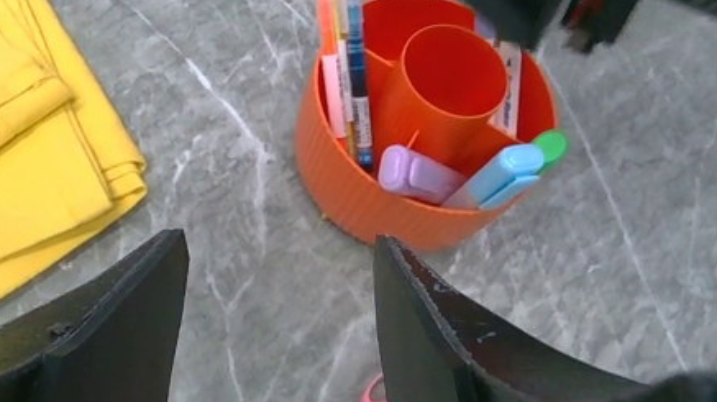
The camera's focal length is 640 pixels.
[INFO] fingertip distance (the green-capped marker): 22.0 centimetres
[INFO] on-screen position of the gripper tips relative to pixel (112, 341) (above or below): above
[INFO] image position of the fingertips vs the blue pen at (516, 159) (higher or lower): lower
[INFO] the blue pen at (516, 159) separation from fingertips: 18.5 centimetres
